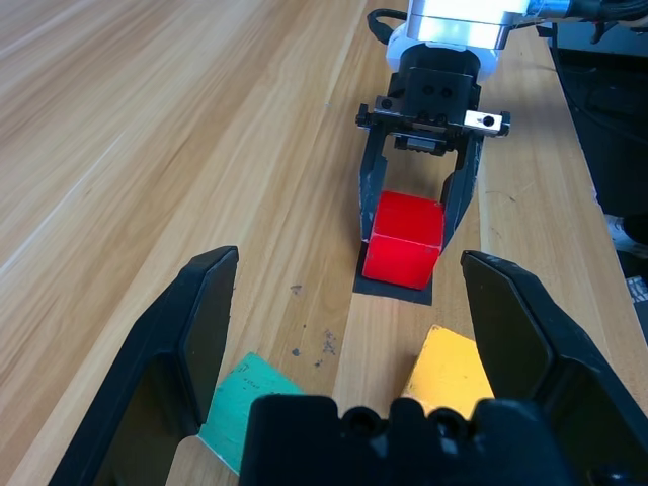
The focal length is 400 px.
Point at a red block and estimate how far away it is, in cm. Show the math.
Pixel: (406, 240)
Opposite edges: (396, 283), (416, 197)
Size in the image = √((416 - 396)² + (283 - 197)²) = 88 px
Real size ≈ 5.5 cm
Distance from the camera = focal length · real size / size in the image = 400 · 5.5 / 88 = 25.0 cm
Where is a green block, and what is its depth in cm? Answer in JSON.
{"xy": [253, 380], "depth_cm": 17.6}
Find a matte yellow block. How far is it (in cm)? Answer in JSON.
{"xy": [449, 379], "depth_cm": 17.8}
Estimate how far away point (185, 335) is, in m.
0.079
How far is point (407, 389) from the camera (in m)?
0.176
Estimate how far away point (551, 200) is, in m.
0.308
